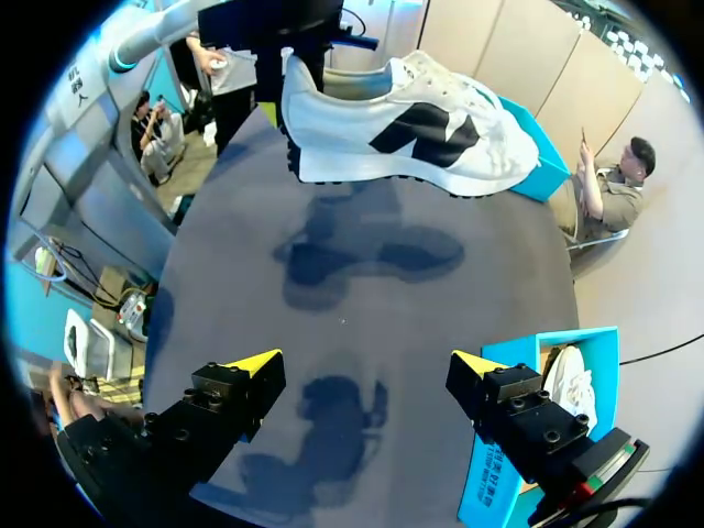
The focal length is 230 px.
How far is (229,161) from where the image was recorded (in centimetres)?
47.5

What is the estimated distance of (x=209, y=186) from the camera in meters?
0.439

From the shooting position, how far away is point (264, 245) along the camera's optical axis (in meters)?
0.395

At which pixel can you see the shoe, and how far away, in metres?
(408, 121), 0.160 metres

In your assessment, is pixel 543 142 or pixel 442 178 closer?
pixel 442 178

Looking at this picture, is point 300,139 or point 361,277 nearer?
point 300,139

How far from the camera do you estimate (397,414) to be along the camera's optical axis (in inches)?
12.18

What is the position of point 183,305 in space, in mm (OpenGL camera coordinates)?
(-348, -66, -333)

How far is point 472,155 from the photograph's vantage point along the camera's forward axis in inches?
7.34

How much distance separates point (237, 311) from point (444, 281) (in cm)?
36.8

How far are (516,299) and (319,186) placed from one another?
0.472 meters

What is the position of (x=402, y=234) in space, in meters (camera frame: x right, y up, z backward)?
(0.065, 0.067, -0.429)

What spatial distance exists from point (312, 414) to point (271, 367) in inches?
10.61

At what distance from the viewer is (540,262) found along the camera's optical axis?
0.445 meters

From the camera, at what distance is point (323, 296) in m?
0.371

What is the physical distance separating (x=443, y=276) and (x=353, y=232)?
18.3 cm

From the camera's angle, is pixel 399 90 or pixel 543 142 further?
pixel 543 142

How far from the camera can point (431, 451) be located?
0.285 m
